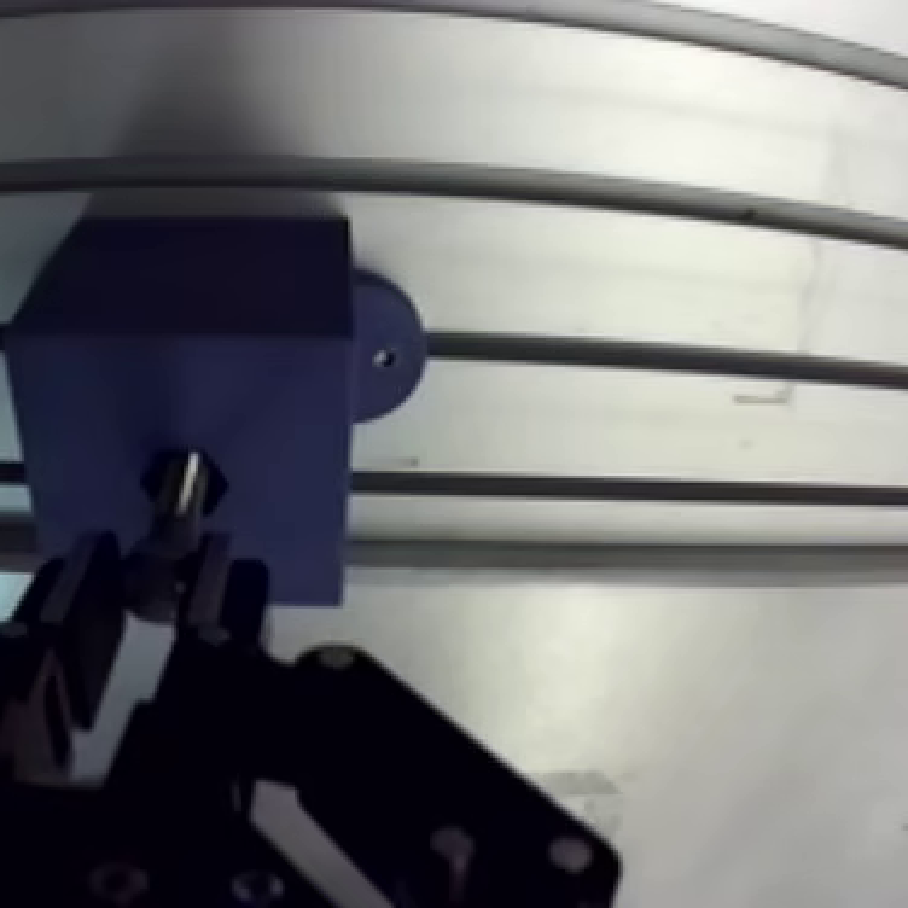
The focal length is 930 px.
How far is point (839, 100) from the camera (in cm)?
21.3
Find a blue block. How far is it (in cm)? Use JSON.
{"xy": [177, 332], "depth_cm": 18.8}
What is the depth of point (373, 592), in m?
0.309
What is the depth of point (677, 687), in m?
0.337
